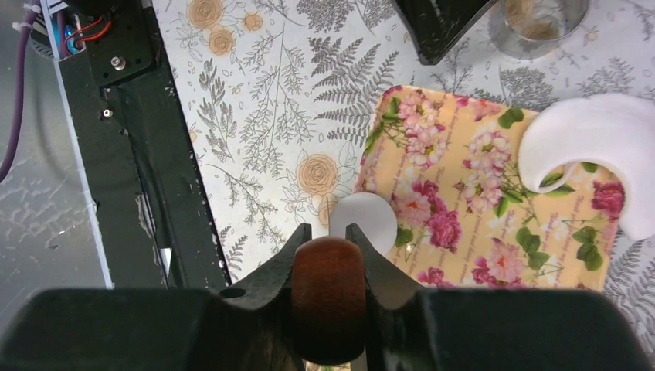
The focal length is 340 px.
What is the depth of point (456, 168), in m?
0.299
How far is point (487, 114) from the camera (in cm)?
29.7
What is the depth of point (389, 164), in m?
0.309
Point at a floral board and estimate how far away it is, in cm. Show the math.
Pixel: (492, 235)
Opposite edges: (362, 170), (616, 229)
Size in pixels = sqrt((616 - 362)**2 + (229 - 170)**2) = 261 px
Actual size ~ 21.3 cm
Depth = focal length * actual size / size in pixels = 340 * 21.3 / 261 = 27.7 cm
